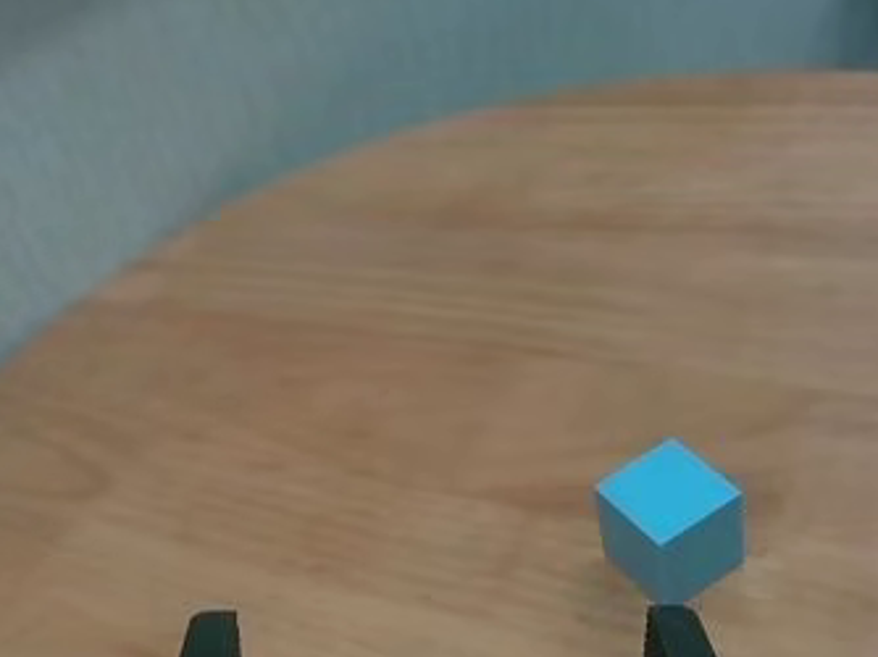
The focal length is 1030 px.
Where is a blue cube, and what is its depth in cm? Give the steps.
Location: (671, 519)
Opposite edges: (634, 462), (714, 583)
Span in pixels = sqrt((714 - 634)^2 + (583 - 462)^2) = 145 px
Actual span ≈ 4.2 cm
Distance from the camera = focal length * actual span / span in pixels = 1030 * 4.2 / 145 = 29.8 cm
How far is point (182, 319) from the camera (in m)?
0.484
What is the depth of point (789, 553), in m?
0.305
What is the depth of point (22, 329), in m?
0.506
